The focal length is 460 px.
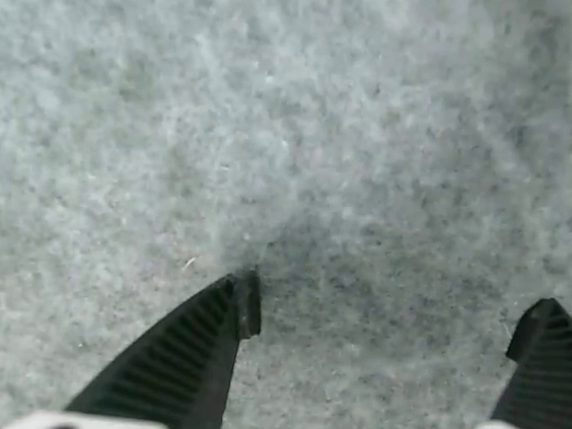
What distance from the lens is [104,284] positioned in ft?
0.392

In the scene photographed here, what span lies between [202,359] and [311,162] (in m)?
0.052

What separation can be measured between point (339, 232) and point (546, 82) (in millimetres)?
62

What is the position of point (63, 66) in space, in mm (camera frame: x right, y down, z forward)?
(-50, -33, 103)

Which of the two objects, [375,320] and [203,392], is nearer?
[203,392]

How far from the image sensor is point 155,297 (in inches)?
4.78

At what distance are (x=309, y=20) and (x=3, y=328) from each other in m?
0.109

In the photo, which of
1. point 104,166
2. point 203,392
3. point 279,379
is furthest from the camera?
point 279,379

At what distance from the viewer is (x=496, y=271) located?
12.5 centimetres

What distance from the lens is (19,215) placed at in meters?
0.113

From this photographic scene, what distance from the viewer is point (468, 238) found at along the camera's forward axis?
0.122m

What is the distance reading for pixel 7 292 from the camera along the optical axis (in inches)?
4.66

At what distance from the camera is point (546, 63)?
10.9 centimetres

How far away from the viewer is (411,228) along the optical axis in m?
0.120

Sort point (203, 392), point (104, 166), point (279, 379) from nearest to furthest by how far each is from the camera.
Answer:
point (203, 392), point (104, 166), point (279, 379)

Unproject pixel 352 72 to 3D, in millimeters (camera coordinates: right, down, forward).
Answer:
(16, -33, 107)

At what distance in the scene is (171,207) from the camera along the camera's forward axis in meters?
0.114

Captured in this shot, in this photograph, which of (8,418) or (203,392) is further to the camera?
(8,418)

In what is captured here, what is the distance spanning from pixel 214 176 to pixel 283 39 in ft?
0.119

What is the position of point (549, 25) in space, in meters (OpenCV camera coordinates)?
(0.062, -0.044, 0.106)

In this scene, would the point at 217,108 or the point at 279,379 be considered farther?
the point at 279,379

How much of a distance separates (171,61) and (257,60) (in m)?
0.019

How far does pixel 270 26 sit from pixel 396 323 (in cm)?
8.4
